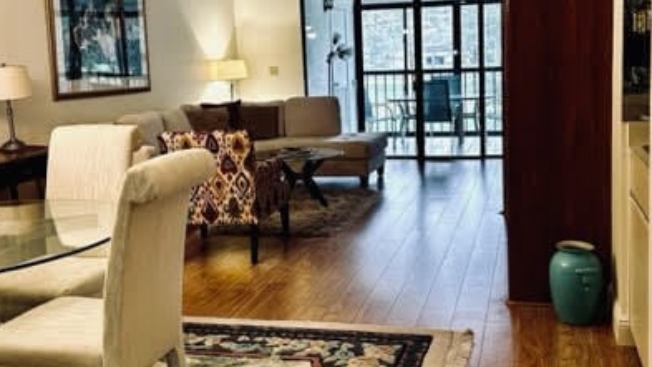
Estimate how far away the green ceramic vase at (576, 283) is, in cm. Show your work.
Edges: (576, 240), (576, 326)
Actual size ≈ 39.1 cm
Apparent size = 326 − 240 = 86 px
Focal length ≈ 710 px
Distance from the camera = focal length × actual size ÷ apparent size = 710 × 39.1 ÷ 86 = 322.8 cm
